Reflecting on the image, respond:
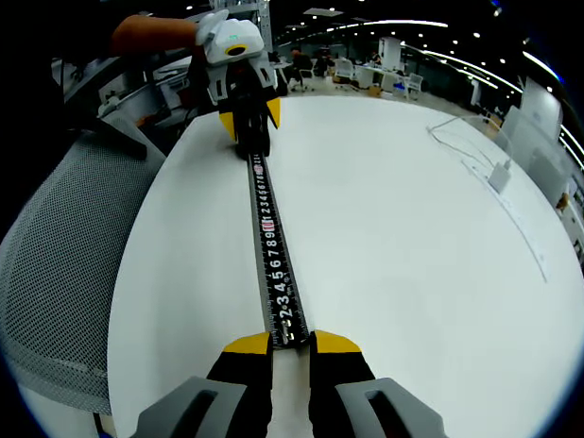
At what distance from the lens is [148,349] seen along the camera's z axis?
106mm

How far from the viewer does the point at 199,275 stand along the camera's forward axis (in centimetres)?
15.4

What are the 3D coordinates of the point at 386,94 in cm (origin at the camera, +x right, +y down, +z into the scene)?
(196.9, -265.2, 327.0)

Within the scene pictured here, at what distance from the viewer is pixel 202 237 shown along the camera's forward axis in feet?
0.599

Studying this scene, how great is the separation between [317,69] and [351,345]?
17.526 ft

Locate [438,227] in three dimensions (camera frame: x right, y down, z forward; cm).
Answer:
(15.9, 0.6, 17.4)

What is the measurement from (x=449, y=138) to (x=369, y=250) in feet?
1.389

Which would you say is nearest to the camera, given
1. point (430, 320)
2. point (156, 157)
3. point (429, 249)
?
point (430, 320)

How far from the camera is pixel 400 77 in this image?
310.6cm

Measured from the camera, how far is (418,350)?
0.100 meters

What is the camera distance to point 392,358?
0.329 ft

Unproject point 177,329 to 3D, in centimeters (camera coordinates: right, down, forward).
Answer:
(-9.1, 8.6, 12.1)

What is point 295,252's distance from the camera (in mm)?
165

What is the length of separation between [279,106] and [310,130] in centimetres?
8.1

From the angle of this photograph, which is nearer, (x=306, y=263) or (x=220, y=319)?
(x=220, y=319)

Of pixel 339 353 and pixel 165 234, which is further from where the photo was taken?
pixel 165 234

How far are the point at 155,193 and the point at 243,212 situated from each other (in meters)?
0.162

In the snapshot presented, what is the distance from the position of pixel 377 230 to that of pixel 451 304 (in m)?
0.100

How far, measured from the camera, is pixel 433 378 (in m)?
0.082

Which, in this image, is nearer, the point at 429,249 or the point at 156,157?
the point at 429,249

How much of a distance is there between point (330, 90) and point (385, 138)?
3.943 m

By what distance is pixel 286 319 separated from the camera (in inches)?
4.60

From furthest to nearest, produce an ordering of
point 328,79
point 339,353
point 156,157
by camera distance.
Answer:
point 328,79 > point 156,157 > point 339,353
